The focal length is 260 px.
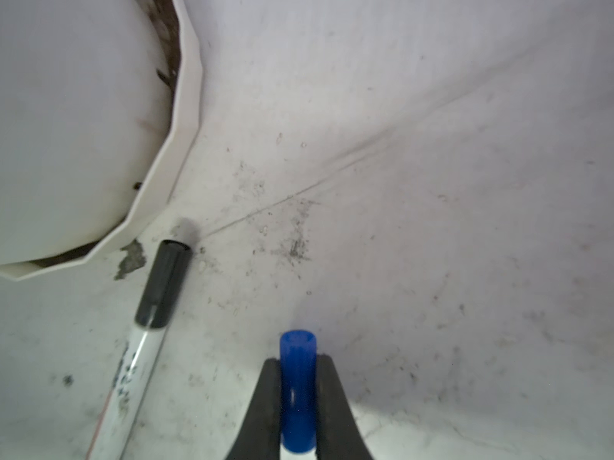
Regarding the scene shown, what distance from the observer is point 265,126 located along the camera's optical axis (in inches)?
4.35

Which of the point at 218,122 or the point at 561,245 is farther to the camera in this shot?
the point at 218,122

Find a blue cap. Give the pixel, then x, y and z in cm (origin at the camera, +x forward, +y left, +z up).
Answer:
(297, 351), at (8.7, 0.3, -3.8)

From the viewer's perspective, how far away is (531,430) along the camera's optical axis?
9.5cm

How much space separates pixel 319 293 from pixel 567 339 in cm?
8.5

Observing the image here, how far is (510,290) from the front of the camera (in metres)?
0.096

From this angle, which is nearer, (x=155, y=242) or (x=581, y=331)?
(x=581, y=331)

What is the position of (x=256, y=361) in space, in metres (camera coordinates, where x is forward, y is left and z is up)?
(0.112, 0.022, -0.053)

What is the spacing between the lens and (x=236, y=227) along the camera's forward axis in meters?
0.113

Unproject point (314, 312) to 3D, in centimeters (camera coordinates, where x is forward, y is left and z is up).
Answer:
(10.8, -0.3, -3.2)

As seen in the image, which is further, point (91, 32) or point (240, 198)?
point (240, 198)

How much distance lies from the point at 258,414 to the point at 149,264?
8.8 cm

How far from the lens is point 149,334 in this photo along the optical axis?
0.355ft

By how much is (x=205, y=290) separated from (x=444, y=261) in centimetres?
10.0

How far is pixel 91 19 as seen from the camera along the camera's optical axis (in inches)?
2.96

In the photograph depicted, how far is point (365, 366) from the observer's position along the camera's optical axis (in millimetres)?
105

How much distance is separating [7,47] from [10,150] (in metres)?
0.023

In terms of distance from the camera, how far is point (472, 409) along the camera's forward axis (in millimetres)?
98
